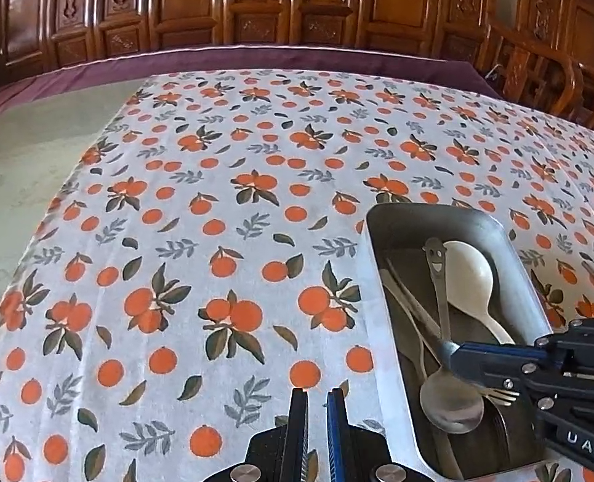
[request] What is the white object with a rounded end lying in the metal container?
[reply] A white spoon
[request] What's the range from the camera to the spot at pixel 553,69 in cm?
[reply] 77.6 cm
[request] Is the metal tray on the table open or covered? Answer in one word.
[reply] Open
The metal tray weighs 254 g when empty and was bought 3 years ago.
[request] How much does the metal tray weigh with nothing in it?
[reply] 254 g
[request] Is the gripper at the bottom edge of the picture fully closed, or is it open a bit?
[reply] Open a bit
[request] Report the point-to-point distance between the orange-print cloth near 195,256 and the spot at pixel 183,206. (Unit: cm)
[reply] 7.1 cm
